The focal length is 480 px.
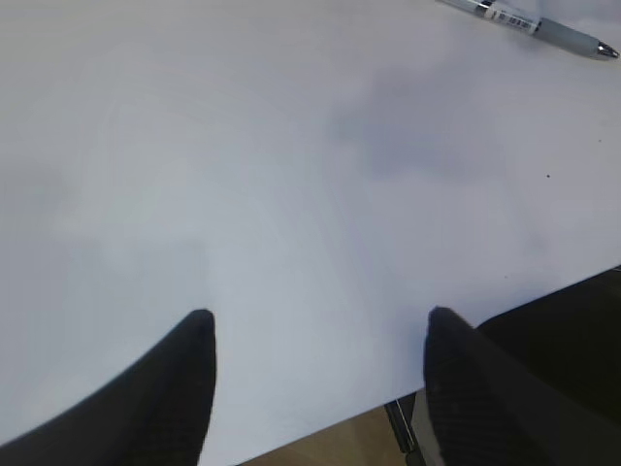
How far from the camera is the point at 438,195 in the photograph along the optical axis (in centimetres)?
31.5

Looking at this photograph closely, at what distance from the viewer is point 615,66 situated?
0.313 metres

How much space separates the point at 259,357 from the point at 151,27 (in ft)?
0.784

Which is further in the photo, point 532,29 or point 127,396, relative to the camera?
point 532,29

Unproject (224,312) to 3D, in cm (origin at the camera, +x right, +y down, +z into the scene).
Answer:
(-5.8, 6.3, 31.9)

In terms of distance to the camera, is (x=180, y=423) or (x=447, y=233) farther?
(x=447, y=233)

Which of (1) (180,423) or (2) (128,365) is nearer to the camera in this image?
(1) (180,423)

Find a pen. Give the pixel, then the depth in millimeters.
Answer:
(544, 27), 310 millimeters

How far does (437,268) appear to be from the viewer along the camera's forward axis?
312 mm

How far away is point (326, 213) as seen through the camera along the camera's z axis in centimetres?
31.9

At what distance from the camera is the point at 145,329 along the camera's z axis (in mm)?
322

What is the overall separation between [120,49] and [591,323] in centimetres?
36.5

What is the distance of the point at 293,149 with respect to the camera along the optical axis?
1.061 feet

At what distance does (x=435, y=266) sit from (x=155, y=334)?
19.1 centimetres

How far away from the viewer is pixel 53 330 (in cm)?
32.6

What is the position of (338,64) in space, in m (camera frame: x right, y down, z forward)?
(0.018, -0.104, 0.325)

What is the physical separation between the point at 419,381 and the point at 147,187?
0.730ft

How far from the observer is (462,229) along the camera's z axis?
0.313m
